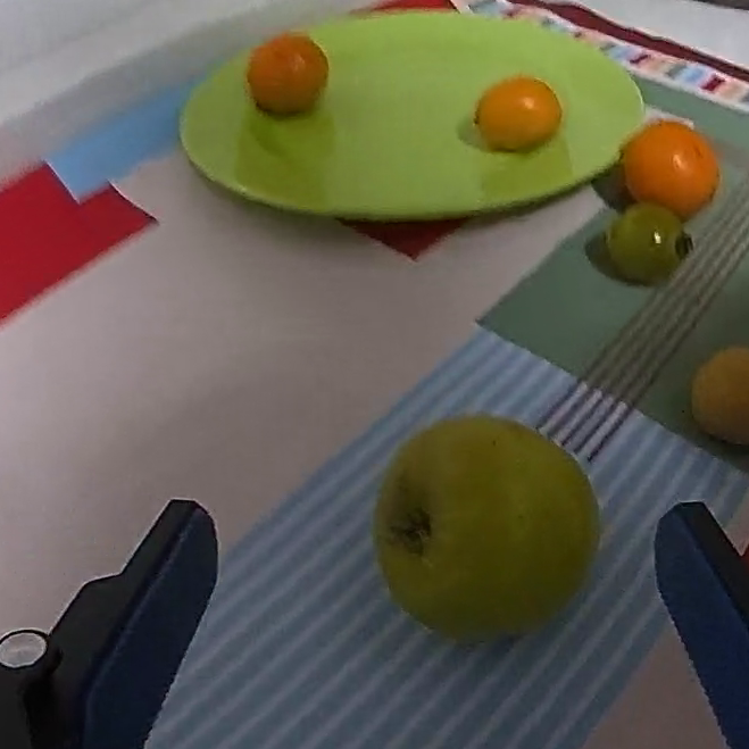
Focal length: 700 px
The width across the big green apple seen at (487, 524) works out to 48 mm.
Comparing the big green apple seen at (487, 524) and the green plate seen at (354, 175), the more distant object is the green plate.
